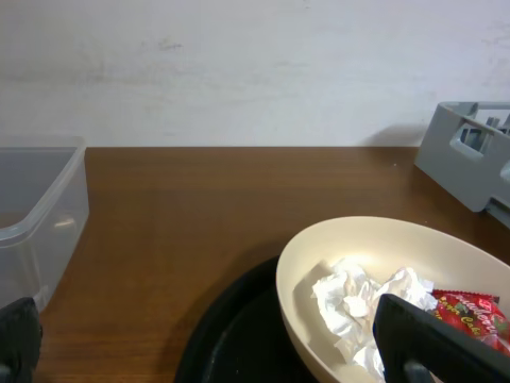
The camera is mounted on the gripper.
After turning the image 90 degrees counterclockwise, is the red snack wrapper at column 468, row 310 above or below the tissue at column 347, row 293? Above
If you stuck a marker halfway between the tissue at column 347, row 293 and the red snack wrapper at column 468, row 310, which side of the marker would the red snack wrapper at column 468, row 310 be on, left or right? Right
